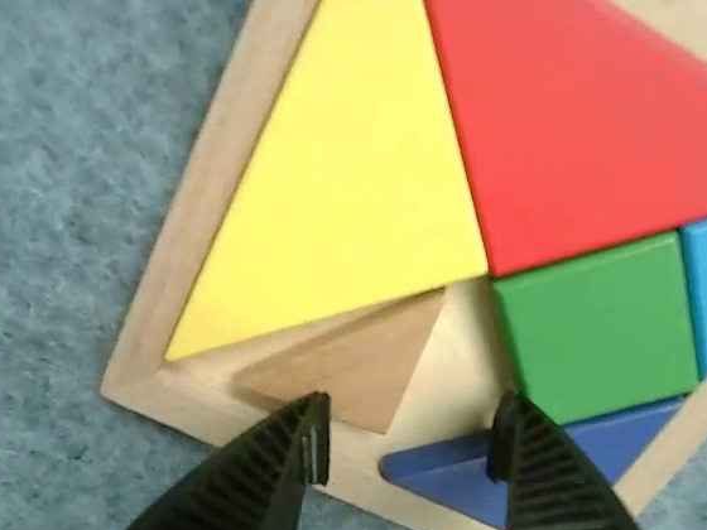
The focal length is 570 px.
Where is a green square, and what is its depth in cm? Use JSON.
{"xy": [597, 324], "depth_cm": 11.0}
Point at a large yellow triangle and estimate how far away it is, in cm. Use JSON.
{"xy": [350, 215], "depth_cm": 10.4}
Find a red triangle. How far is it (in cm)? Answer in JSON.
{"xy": [602, 138], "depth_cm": 9.8}
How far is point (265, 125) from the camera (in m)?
0.099
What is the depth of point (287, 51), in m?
0.095
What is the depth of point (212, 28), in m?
0.102
